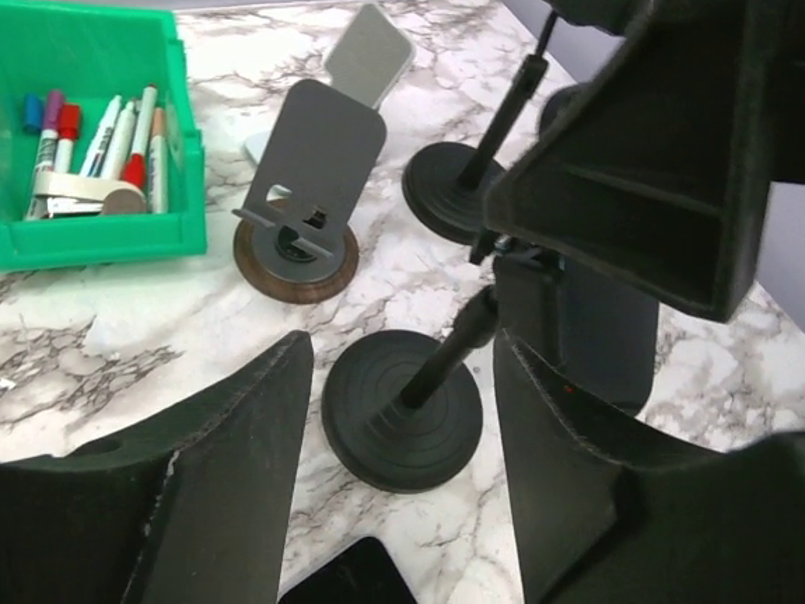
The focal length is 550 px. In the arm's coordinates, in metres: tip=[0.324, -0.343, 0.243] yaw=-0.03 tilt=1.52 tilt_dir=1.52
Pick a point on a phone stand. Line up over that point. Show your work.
Phone stand: pixel (287, 187)
Where the gripper would land: (289, 525)
Error right in the image ≈ -0.040 m
Error up in the image ≈ 0.184 m
Image right, in the arm's axes = (cos(yaw), sin(yaw)) = (cos(-0.03), sin(-0.03)) = (1.000, -0.030)
Image up, in the arm's axes = (-sin(yaw), cos(yaw)) = (0.030, 1.000)
Move = error right · image right + error up · image up = -0.040 · (1.000, -0.030) + 0.184 · (0.030, 1.000) = (-0.034, 0.185) m
New position = tip + move = (0.324, -0.343) + (-0.034, 0.185) = (0.290, -0.158) m
Distance to move = √((-0.034)² + 0.185²) = 0.188 m
Lined up to begin with (within 0.02 m)? 0.188 ≥ 0.02, so no
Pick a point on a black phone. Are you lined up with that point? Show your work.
Black phone: pixel (361, 575)
Where the gripper would land: (289, 525)
Error right in the image ≈ 0.043 m
Error up in the image ≈ -0.025 m
Image right, in the arm's axes = (cos(yaw), sin(yaw)) = (cos(-0.03), sin(-0.03)) = (1.000, -0.030)
Image up, in the arm's axes = (-sin(yaw), cos(yaw)) = (0.030, 1.000)
Move = error right · image right + error up · image up = 0.043 · (1.000, -0.030) + (-0.025) · (0.030, 1.000) = (0.042, -0.026) m
New position = tip + move = (0.324, -0.343) + (0.042, -0.026) = (0.366, -0.369) m
Distance to move = √(0.042² + (-0.026)²) = 0.049 m
Lined up (within 0.02 m)? 0.049 ≥ 0.02, so no
